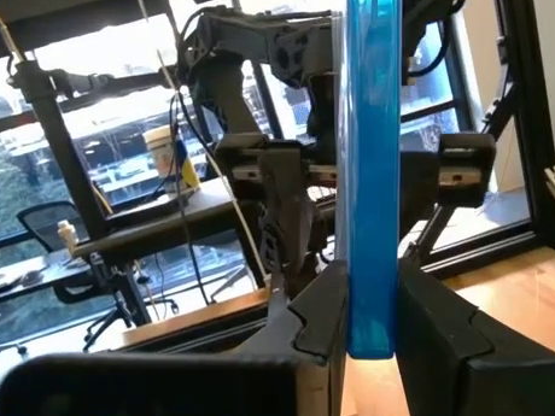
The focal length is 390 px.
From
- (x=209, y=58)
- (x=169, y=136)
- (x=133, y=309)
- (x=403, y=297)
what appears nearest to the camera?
(x=403, y=297)

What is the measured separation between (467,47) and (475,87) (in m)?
0.295

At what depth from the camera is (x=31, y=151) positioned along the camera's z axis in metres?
3.064

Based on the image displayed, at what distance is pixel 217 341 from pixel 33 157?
308.4 centimetres

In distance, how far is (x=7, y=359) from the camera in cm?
323.7

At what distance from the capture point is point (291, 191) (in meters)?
0.278

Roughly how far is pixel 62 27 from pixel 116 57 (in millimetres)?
354

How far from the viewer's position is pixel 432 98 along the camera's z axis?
3149mm

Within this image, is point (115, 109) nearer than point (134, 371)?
No

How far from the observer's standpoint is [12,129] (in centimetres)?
303.3

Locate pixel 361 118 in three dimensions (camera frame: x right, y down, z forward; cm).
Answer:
(1.9, -2.0, 8.7)

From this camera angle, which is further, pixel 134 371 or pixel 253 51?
pixel 253 51

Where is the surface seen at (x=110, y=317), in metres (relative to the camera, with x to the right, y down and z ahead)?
(-1.230, 0.817, 3.048)

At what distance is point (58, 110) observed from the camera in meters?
0.901

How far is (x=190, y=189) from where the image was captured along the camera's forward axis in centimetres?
118.9

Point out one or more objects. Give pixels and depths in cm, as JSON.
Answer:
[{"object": "case", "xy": [371, 170], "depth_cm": 8.7}]

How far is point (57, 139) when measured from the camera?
0.909m

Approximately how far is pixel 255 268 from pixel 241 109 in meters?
0.401
